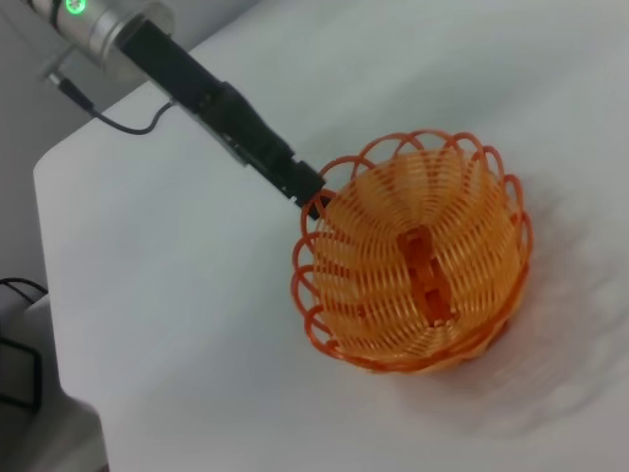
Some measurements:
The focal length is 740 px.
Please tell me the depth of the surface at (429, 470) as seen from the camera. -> 336 millimetres
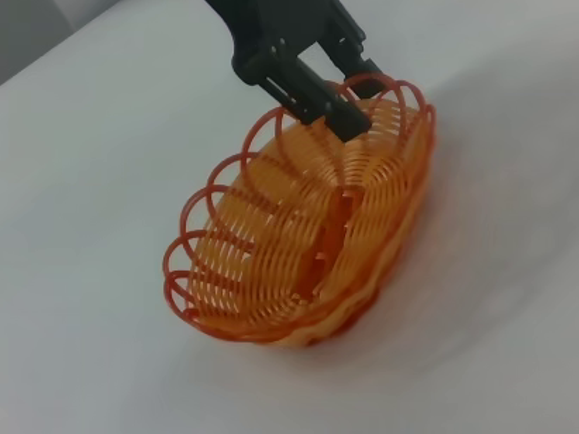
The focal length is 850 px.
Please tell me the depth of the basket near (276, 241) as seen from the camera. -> 443 millimetres
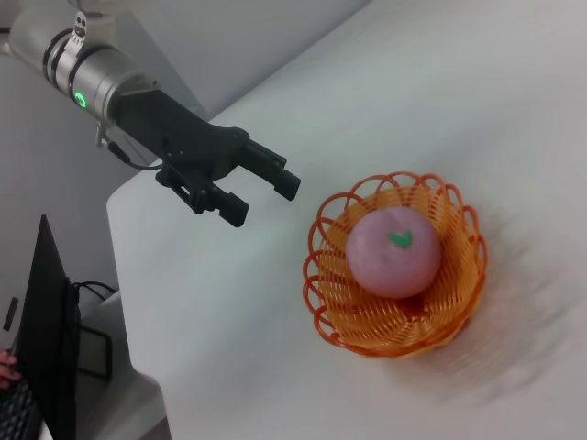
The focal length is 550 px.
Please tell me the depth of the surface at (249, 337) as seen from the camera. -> 465 millimetres
